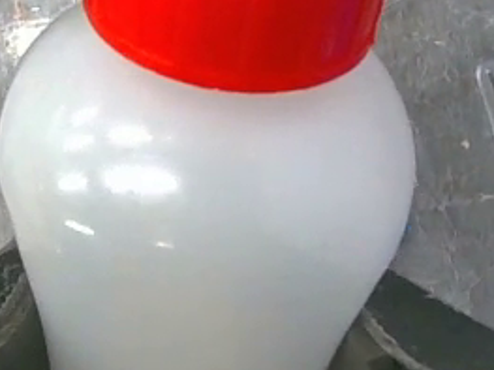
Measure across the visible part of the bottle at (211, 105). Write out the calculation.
Actual size ≈ 4.8 cm
Opposite edges: (4, 105), (402, 105)
Size in the image = 402 − 4 = 398 px
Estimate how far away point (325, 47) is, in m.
0.077
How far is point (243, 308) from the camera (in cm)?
8.1
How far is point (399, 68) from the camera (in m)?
0.316
